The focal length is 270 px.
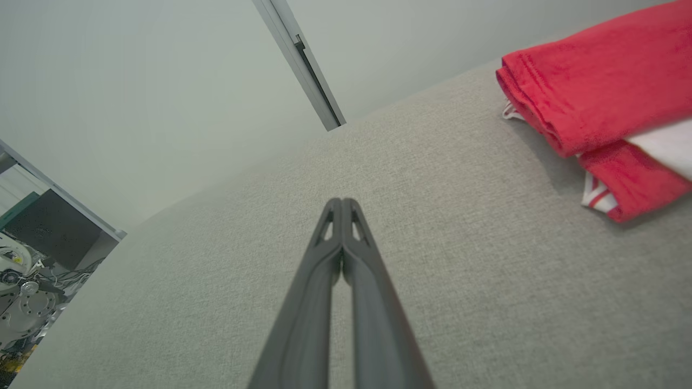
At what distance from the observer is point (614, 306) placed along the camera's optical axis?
12.9 cm

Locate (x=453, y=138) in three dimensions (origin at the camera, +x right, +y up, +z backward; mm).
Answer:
(113, 55, -275)

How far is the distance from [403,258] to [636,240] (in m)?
0.136

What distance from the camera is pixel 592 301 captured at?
0.135 metres

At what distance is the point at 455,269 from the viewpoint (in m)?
0.177

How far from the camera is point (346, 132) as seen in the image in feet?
1.377

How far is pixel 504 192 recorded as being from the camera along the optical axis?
0.656 feet

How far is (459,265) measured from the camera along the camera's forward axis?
17.7 cm

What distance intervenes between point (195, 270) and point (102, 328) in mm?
153

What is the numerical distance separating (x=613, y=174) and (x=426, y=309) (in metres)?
0.138

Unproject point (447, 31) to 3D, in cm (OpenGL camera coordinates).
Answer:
(23.9, 37.4, -61.3)

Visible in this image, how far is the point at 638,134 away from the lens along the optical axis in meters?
0.147

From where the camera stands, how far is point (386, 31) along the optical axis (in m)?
0.620

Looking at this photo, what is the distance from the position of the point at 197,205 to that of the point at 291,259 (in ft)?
1.033

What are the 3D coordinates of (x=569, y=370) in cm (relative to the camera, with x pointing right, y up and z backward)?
(10.9, -8.7, -12.2)

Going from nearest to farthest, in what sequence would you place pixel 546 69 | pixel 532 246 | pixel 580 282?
pixel 580 282, pixel 532 246, pixel 546 69

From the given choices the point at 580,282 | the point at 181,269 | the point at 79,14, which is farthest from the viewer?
the point at 79,14

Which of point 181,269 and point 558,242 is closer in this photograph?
point 558,242

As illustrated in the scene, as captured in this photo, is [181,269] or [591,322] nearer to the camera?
[591,322]

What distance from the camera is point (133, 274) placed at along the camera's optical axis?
38.7 centimetres

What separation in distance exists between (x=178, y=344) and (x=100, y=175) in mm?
992

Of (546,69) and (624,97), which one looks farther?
(546,69)

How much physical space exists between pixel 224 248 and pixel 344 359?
210 mm
